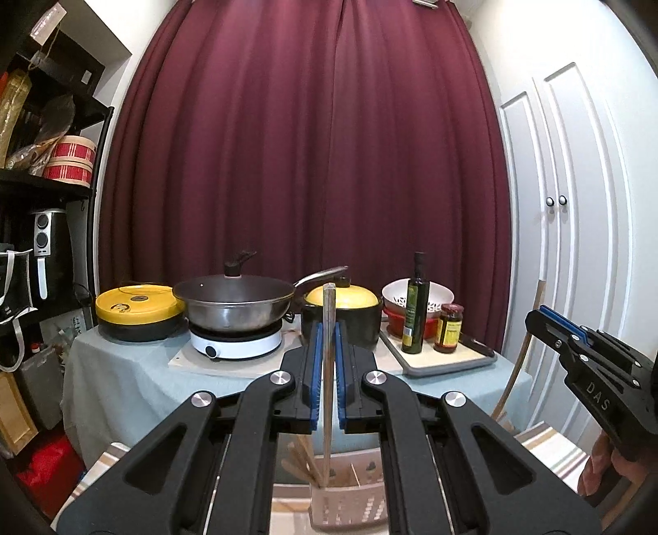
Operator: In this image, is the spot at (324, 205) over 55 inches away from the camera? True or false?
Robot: false
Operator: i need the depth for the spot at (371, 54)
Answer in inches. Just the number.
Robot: 32.6
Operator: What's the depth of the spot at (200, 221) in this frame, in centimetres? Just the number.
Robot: 89.4
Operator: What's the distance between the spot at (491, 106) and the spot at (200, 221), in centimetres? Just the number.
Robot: 135.9
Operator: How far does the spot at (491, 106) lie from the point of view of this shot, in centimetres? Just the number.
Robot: 80.1
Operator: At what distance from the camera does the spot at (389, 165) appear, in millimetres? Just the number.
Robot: 951
